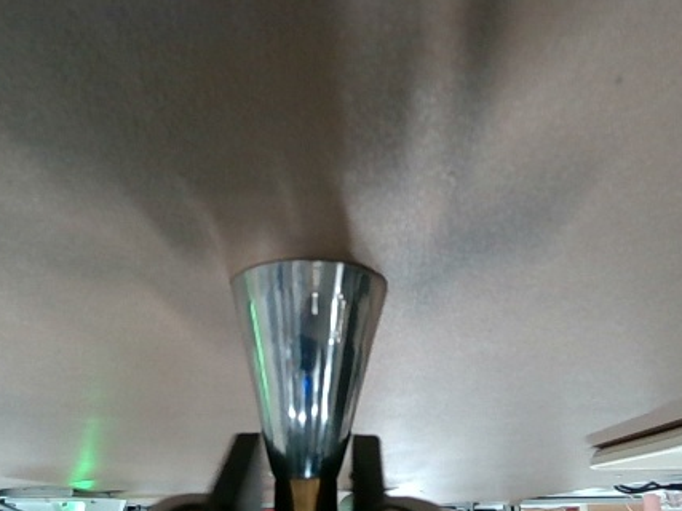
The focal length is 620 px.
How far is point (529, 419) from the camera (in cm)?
36.3
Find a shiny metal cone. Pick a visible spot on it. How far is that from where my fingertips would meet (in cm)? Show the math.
Where the fingertips would meet: pixel (303, 494), depth ≈ 16.4 cm
Shiny metal cone: pixel (307, 310), depth ≈ 14.3 cm
Forward = object depth − fingertip depth = 14.3 − 16.4 = -2.1 cm
Right of the fingertips ≈ 0.2 cm
Down from the fingertips ≈ -5.1 cm
Straight-line distance = √(forward² + right² + down²) = √((-2.1)² + 0.2² + (-5.1)²) = 5.5 cm
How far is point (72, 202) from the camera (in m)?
0.118
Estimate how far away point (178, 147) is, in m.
0.102
